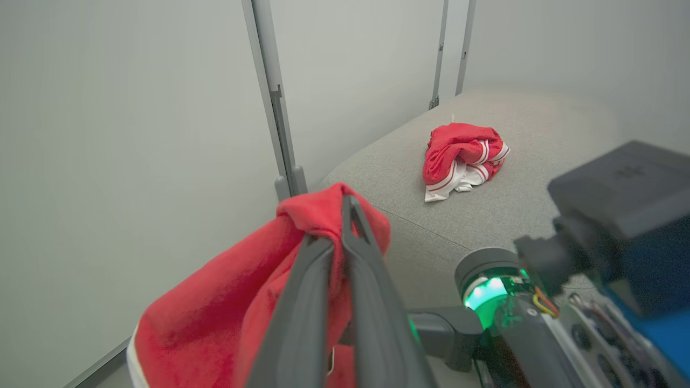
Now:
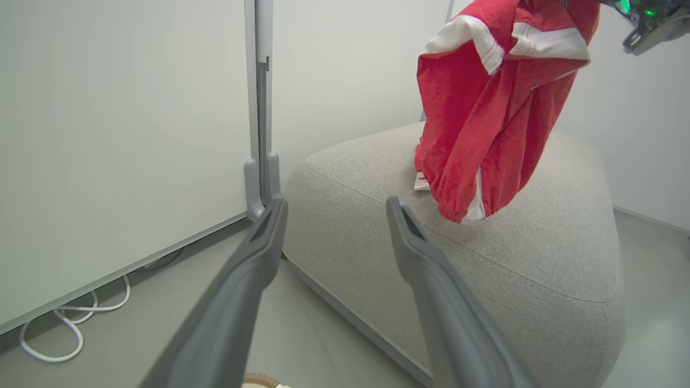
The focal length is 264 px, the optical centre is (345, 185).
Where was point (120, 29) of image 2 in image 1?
[156, 99]
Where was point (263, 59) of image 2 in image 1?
[275, 88]
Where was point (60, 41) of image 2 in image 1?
[114, 122]
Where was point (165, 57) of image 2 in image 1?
[195, 111]
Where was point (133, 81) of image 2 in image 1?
[174, 138]
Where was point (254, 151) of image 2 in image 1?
[281, 168]
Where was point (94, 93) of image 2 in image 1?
[147, 156]
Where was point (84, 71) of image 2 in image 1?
[136, 141]
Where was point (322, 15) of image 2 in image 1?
[321, 31]
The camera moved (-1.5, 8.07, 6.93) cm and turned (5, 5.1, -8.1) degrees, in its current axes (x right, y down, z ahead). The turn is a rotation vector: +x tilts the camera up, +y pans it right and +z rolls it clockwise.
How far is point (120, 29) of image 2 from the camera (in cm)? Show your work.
In image 1: (156, 99)
Lens distortion: too large to triangulate
Depth by eye ≈ 41.7 cm
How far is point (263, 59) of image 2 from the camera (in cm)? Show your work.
In image 1: (275, 88)
Lens distortion: small
With the camera's turn undone = (275, 88) rotated by (-5, -5.1, 8.1) degrees = (265, 101)
Disparity in y = 101 - 59 = 42 px
Pixels from centre = 101 - 185 = -84 px
Depth = (focal length × move down - pixels from centre × move ahead) / disparity = (264 × 8.07 - (-84) × 6.93) / 42 = (2130.48 - (-582.12)) / 42 = 2712.6 / 42 = 64.6 cm
